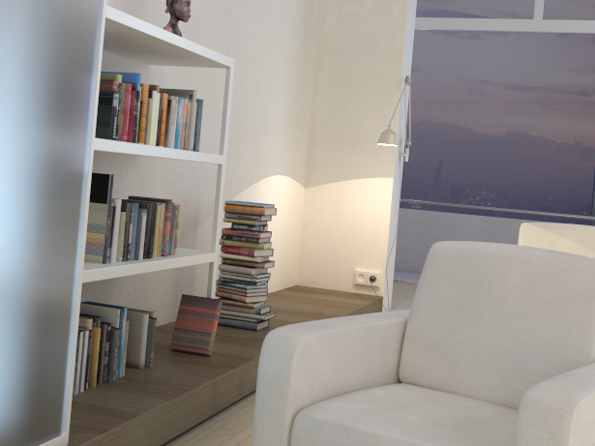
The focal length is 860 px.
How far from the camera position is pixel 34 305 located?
7.63 ft

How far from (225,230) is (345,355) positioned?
7.34 feet

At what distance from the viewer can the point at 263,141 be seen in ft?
19.3

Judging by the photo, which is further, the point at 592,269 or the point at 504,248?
the point at 504,248

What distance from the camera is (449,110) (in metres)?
14.2

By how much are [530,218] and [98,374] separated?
12.6 m

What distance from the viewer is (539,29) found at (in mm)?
8818

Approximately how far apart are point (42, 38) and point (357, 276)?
188 inches

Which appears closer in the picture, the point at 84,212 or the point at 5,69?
the point at 5,69

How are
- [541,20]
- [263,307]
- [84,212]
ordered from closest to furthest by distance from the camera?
[84,212]
[263,307]
[541,20]

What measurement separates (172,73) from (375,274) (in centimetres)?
285

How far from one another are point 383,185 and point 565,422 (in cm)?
480

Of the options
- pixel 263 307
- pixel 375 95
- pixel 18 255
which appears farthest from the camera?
pixel 375 95

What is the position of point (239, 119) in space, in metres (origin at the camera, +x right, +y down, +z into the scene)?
(-0.37, -0.66, 5.43)

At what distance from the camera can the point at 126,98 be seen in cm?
325

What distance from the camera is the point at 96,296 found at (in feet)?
13.0

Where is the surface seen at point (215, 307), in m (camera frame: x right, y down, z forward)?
(-0.39, 0.39, 4.03)

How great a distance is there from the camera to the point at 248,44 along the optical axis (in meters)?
5.44

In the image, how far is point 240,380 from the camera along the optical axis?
3855 millimetres

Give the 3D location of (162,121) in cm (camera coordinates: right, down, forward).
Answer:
(-57, -43, 356)

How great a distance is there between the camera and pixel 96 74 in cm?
249

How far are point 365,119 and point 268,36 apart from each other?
1305mm
